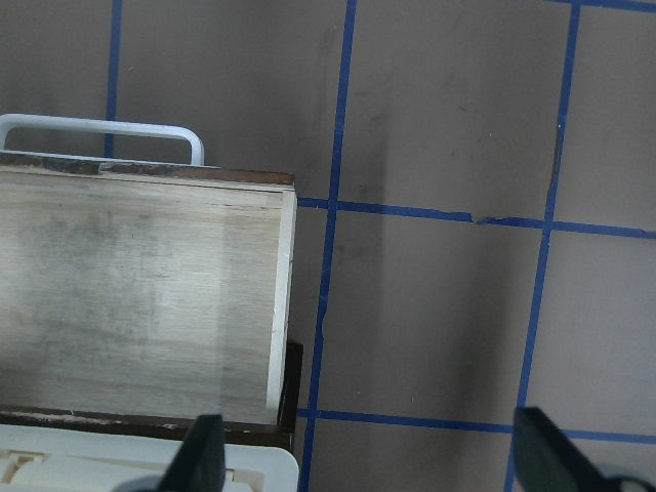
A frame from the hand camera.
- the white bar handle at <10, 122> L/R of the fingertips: left
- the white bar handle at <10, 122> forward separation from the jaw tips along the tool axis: 22.6 cm
